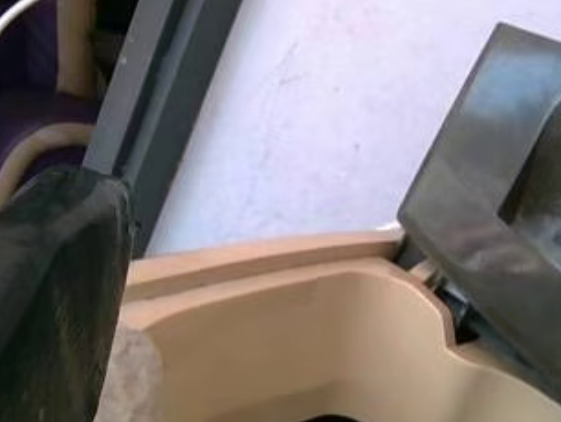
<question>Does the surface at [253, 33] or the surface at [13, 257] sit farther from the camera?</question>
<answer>surface at [253, 33]</answer>
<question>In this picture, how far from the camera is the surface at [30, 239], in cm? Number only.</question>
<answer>7.4</answer>
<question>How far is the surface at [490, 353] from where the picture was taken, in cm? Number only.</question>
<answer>41.7</answer>
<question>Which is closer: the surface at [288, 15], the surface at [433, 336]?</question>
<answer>surface at [433, 336]</answer>
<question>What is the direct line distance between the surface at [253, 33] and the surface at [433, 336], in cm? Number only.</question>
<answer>43.3</answer>
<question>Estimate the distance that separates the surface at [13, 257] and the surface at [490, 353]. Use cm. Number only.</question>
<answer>38.1</answer>
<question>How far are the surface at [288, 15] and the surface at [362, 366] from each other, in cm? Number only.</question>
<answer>40.6</answer>
